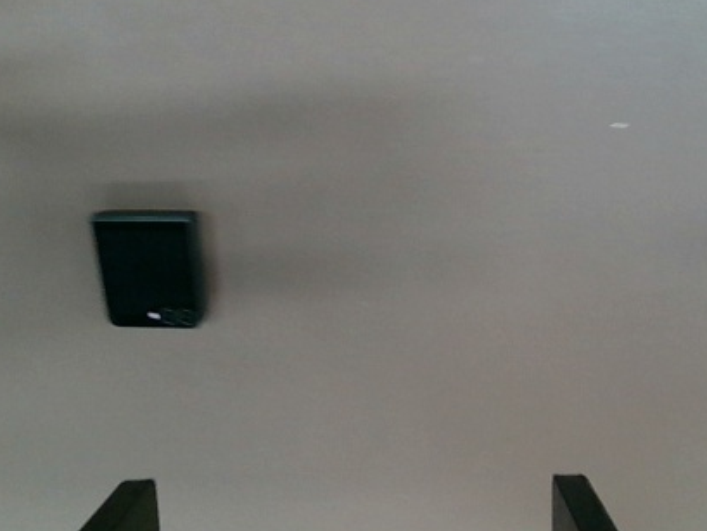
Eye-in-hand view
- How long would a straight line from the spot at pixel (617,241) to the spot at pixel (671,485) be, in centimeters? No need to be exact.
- roughly 20 centimeters
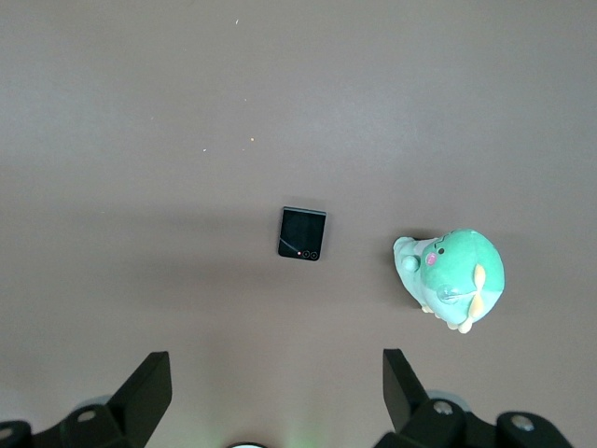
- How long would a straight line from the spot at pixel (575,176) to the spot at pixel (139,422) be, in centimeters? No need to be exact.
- roughly 70 centimeters
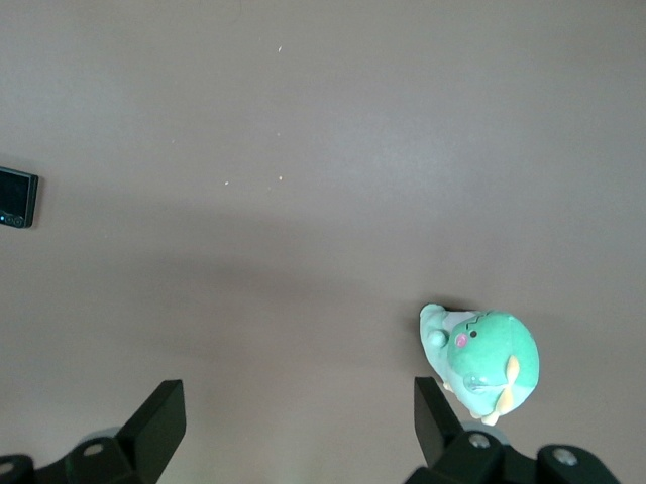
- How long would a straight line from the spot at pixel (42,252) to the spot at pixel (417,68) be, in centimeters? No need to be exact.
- roughly 63 centimeters
